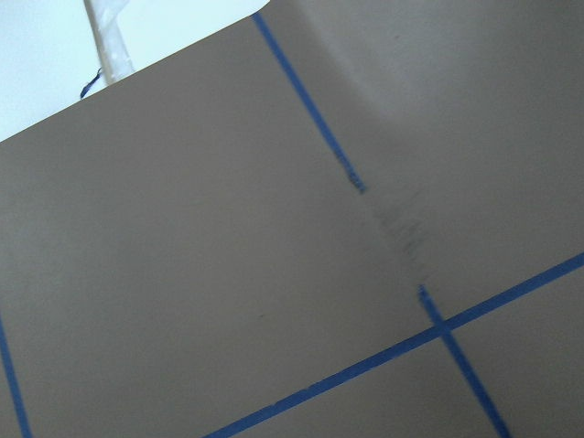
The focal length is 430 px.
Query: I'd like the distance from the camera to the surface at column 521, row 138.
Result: 38.3 centimetres
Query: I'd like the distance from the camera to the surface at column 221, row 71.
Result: 43.3 centimetres
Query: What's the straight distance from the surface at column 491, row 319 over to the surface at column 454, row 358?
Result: 4.5 centimetres
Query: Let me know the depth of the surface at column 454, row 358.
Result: 35.4 centimetres
